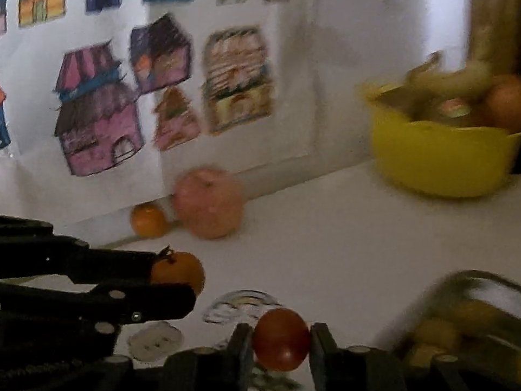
<question>Suppose we store range-from-camera for the pink apple and the small dark red round fruit at 280,338. Which gets the minimum of the two ranges, the small dark red round fruit at 280,338 or the pink apple?</question>
<answer>The small dark red round fruit</answer>
<question>If paint floods the photo upward from the bottom, does the pink apple stay clear of it longer than the small dark red round fruit at 280,338?</question>
<answer>Yes</answer>
<question>If the only one of the small dark red round fruit at 280,338 and the pink apple left unmoved is the one nearest the lens, is the pink apple left unmoved?</question>
<answer>No</answer>
